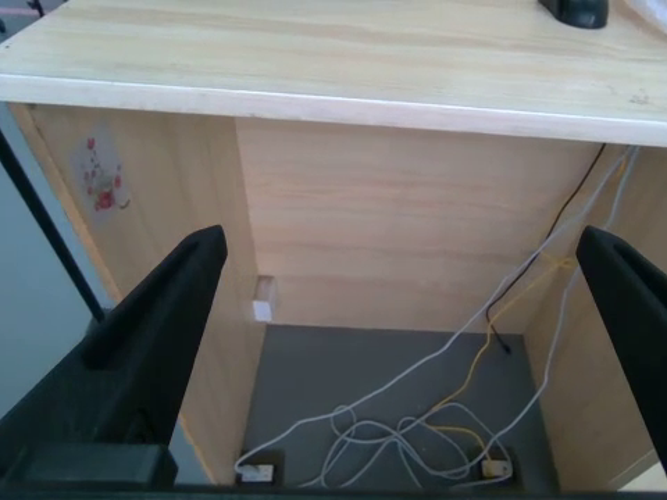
Nearer to camera: the spot at pixel (352, 421), or the spot at pixel (523, 202)? spot at pixel (523, 202)
How far away does the spot at pixel (642, 46) sit from the point where this was shot, in inches? 14.8
I want to know how far the spot at pixel (498, 439) is from the camera. Answer in inches. 42.5
